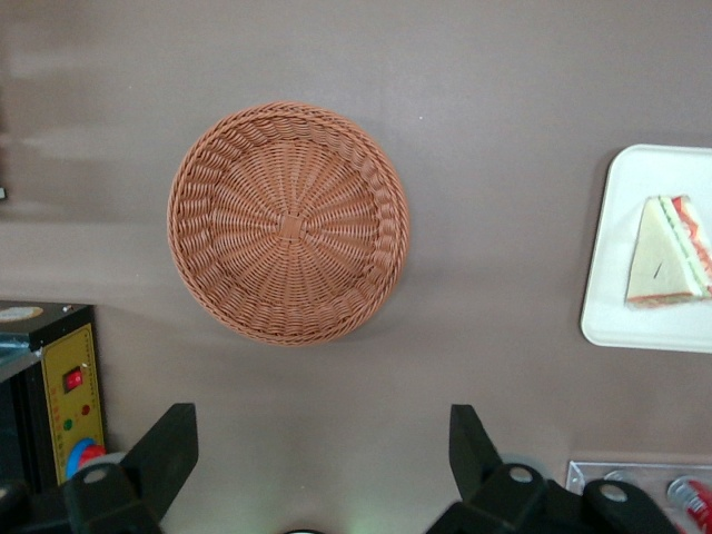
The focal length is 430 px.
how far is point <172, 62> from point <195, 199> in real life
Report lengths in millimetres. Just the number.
171
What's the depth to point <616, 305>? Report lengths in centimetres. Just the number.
58.0
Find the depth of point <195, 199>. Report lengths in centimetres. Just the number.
53.3
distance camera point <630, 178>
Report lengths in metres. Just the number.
0.543
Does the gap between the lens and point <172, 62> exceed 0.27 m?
Yes
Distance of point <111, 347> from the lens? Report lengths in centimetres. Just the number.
61.5
